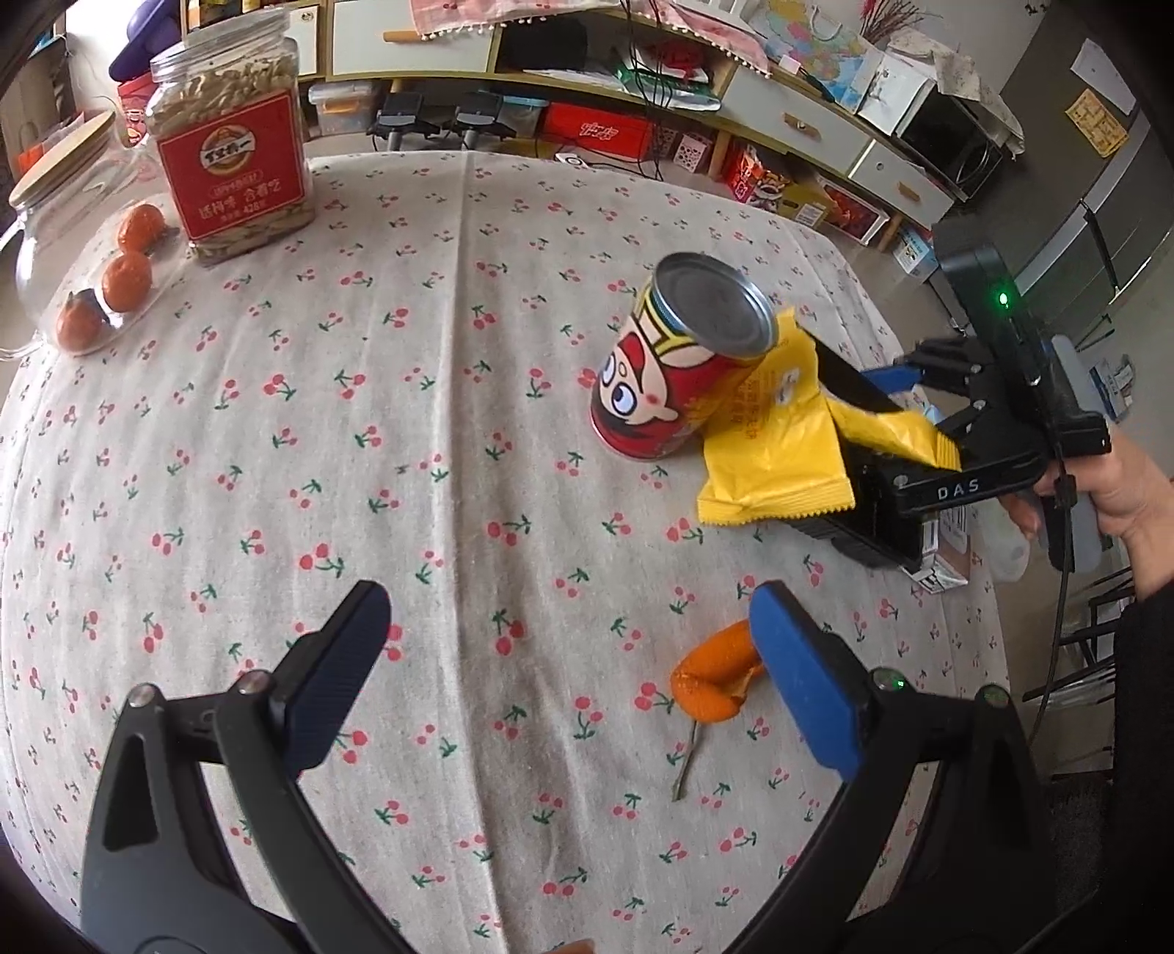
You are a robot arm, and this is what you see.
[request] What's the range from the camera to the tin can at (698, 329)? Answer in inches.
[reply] 5.5 in
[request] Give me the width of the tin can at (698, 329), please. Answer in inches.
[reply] 1.8 in
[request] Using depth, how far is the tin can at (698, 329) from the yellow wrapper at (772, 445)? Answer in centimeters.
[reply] 7.0 cm
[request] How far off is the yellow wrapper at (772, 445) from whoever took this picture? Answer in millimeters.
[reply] 179 mm
